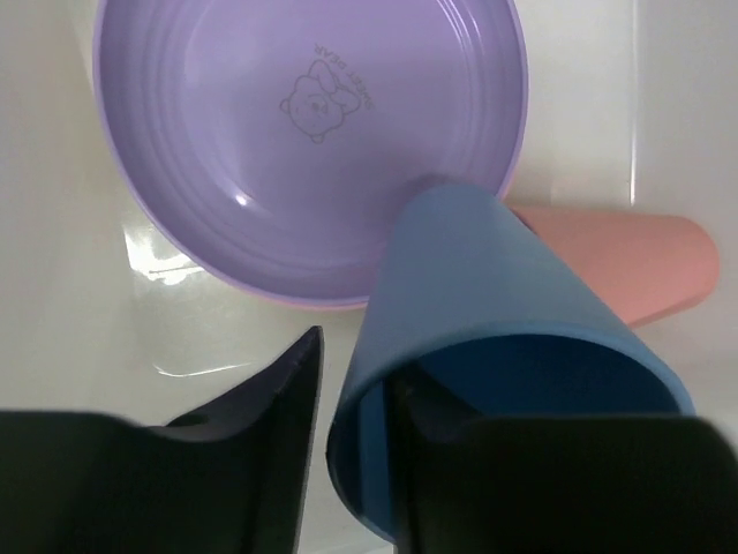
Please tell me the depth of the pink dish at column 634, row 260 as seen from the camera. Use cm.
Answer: Approximately 23.1 cm
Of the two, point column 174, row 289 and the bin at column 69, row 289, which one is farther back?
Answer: Point column 174, row 289
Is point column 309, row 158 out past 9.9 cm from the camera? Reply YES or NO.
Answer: YES
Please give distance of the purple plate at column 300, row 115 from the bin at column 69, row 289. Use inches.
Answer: Approximately 5.4 in
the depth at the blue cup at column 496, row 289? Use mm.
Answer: Approximately 114 mm
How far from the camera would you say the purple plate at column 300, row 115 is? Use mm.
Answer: Approximately 237 mm
